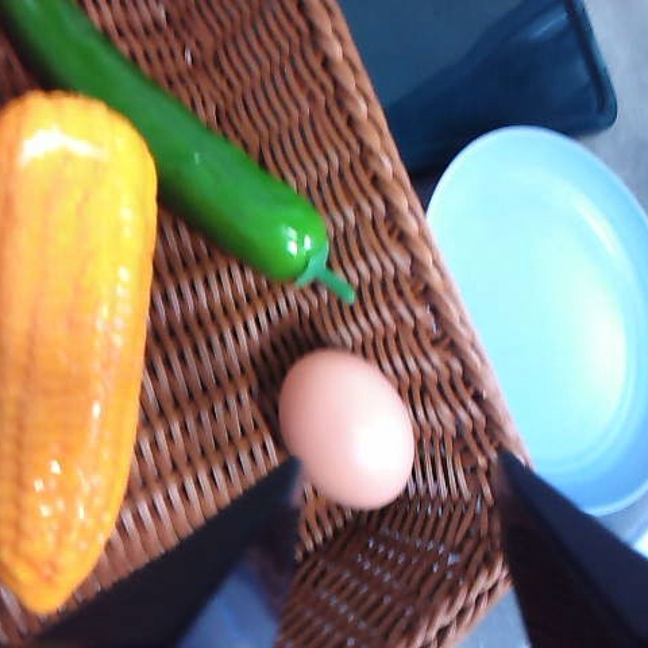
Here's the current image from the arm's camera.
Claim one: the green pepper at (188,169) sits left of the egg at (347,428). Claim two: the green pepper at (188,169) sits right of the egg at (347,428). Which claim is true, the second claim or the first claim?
The first claim.

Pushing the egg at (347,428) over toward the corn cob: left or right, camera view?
Left.

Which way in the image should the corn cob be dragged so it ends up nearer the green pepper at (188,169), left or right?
Right.

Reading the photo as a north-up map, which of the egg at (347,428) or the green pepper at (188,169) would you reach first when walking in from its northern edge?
The green pepper.

